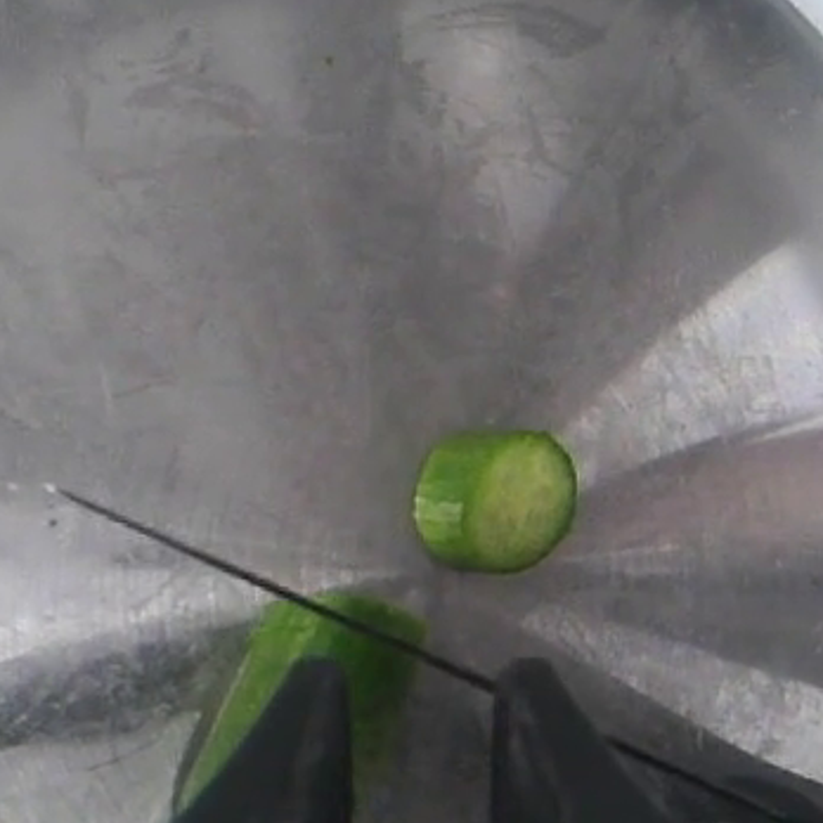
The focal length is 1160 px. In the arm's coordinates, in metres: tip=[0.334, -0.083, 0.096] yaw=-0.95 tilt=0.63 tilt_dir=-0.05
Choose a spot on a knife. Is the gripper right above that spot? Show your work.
Knife: at (249, 575)
Where the gripper would land: (261, 692)
Offset right in the image ≈ -0.003 m
Offset up in the image ≈ 0.017 m
Image right, in the arm's axes = (cos(yaw), sin(yaw)) = (cos(-0.95), sin(-0.95)) = (0.582, -0.813)
Image up, in the arm's axes = (-sin(yaw), cos(yaw)) = (0.813, 0.582)
Move = offset right × image right + offset up × image up = -0.003 × (0.582, -0.813) + 0.017 × (0.813, 0.582) = (0.012, 0.012) m
Target = tip + move = (0.334, -0.083) + (0.012, 0.012) = (0.346, -0.071) m
Distance to move = √(0.012² + 0.012²) = 0.017 m
Lined up (within 0.02 m)? 0.017 < 0.02, so yes
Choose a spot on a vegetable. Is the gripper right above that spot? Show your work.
Vegetable: at (495, 500)
Where the gripper would land: (261, 692)
Offset right in the image ≈ 0.033 m
Offset up in the image ≈ 0.028 m
Image right, in the arm's axes = (cos(yaw), sin(yaw)) = (cos(-0.95), sin(-0.95)) = (0.582, -0.813)
Image up, in the arm's axes = (-sin(yaw), cos(yaw)) = (0.813, 0.582)
Move = offset right × image right + offset up × image up = 0.033 × (0.582, -0.813) + 0.028 × (0.813, 0.582) = (0.042, -0.011) m
Target = tip + move = (0.334, -0.083) + (0.042, -0.011) = (0.376, -0.094) m
Distance to move = √(0.042² + (-0.011)²) = 0.043 m
Lined up (within 0.02 m)? 0.043 ≥ 0.02, so no
